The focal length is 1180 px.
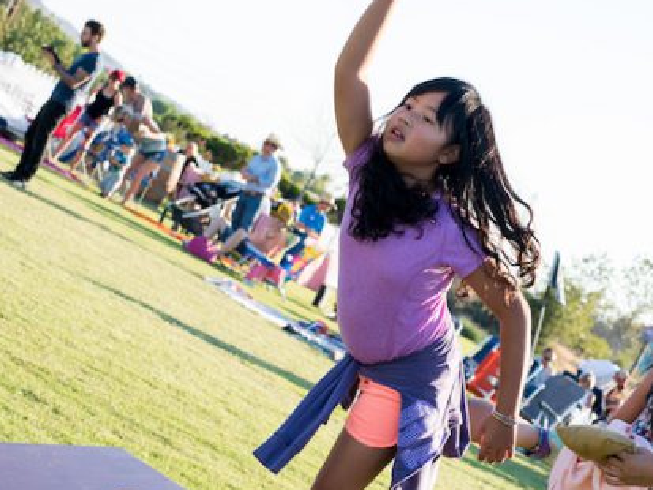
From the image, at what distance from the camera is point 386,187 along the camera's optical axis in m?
3.44

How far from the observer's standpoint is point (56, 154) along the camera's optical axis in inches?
853

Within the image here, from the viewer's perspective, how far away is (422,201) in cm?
346

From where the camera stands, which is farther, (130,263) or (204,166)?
(204,166)

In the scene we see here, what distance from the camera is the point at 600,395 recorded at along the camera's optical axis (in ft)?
62.6

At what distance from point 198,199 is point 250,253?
143 cm

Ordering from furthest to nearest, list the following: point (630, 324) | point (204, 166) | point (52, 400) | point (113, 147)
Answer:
point (630, 324) → point (204, 166) → point (113, 147) → point (52, 400)

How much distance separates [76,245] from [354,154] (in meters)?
8.38

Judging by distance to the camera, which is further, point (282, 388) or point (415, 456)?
point (282, 388)

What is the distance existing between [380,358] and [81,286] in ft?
20.2

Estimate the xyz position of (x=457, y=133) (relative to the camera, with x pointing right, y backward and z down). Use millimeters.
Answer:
(394, -3524, -334)

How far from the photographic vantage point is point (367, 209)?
11.3 feet

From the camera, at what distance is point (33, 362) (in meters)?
6.28

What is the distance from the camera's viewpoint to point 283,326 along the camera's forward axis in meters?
14.5

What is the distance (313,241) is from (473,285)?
16055mm

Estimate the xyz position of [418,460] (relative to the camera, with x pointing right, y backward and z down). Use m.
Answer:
(0.27, -3.40, 0.63)

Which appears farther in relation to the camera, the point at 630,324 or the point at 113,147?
the point at 630,324

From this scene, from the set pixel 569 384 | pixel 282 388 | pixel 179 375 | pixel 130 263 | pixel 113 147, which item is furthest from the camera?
pixel 113 147

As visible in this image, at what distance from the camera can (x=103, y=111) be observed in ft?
57.9

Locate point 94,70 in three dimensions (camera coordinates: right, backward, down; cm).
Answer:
(-271, -1409, -204)

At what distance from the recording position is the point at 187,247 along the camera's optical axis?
690 inches

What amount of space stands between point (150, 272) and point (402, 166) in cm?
931

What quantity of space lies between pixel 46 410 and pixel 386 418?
2.49m
